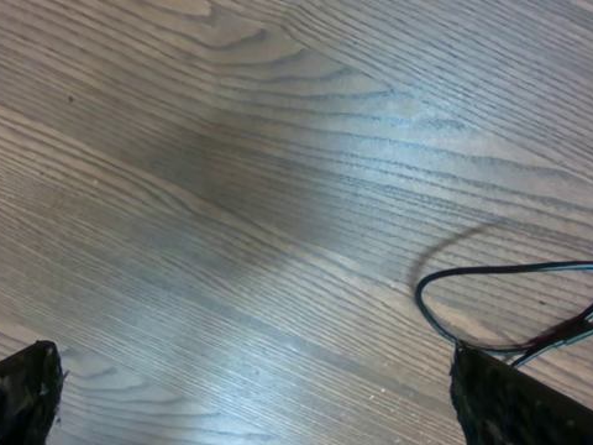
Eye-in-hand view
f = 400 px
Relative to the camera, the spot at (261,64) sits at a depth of 270 mm.
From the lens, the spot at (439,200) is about 292 mm away.
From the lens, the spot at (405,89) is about 275 mm away.
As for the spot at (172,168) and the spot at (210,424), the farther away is the spot at (210,424).
